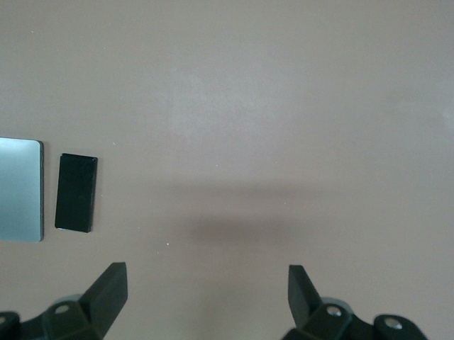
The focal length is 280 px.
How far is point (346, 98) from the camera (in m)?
0.543
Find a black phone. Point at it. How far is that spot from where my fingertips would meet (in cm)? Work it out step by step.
Where the fingertips would meet: at (210, 270), depth ~ 16.4 cm
Black phone: at (78, 169), depth ~ 54.9 cm
Ahead = object depth - fingertip depth = 54.9 - 16.4 = 38.5 cm
Right of the fingertips ~ -29.2 cm
Down from the fingertips ~ -6.3 cm
Distance = sqrt(ahead**2 + right**2 + down**2) = sqrt(38.5**2 + (-29.2)**2 + (-6.3)**2) = 48.7 cm
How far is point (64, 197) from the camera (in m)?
0.555
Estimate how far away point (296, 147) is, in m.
0.554
